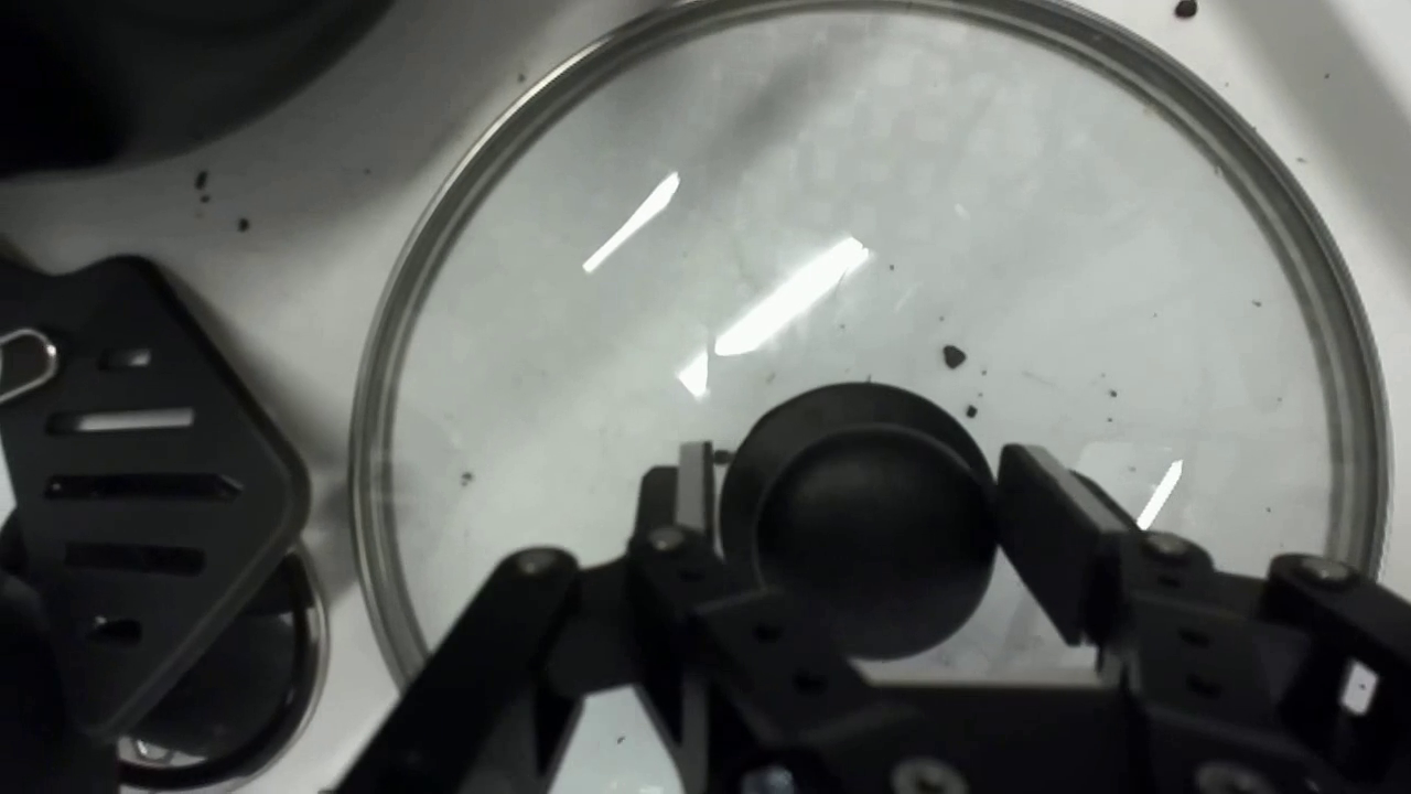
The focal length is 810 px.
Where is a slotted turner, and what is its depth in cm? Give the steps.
Position in the image: (142, 524)
Opposite edges: (154, 267), (154, 707)
Apparent span = 707 − 267 = 440 px
True span ≈ 11.4 cm
Depth = focal length × true span ÷ apparent span = 810 × 11.4 ÷ 440 = 21.0 cm
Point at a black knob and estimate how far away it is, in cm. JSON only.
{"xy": [878, 542], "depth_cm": 15.2}
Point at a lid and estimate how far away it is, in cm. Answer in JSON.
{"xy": [881, 332], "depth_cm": 21.3}
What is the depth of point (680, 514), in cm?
13.4
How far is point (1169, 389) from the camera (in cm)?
20.9
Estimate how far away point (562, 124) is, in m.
0.209
